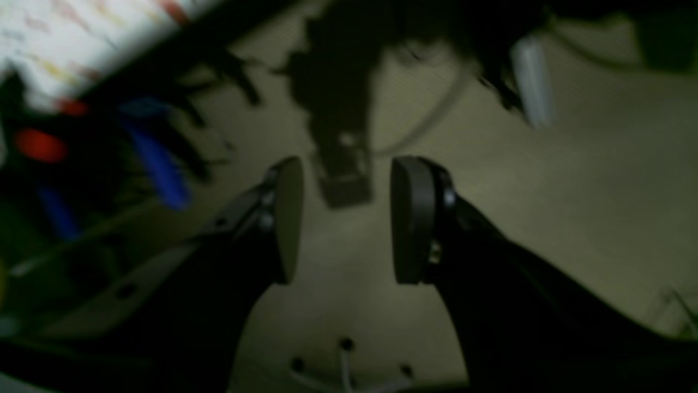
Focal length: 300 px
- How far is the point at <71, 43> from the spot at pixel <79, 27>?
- 1.5cm
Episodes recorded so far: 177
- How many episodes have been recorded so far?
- 177 episodes
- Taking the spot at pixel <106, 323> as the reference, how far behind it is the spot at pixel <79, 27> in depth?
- 12.4cm
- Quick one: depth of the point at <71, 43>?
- 18.0cm
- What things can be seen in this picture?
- Two dark gripper fingers, a plain beige-grey surface, thin cables, blurry blue and red items, and a pale surface with coloured marks in a corner.
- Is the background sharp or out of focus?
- The background is out of focus and looks blurry.
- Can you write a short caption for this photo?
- A robot gripper's view over a dim, cluttered space.
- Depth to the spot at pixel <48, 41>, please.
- 18.2cm
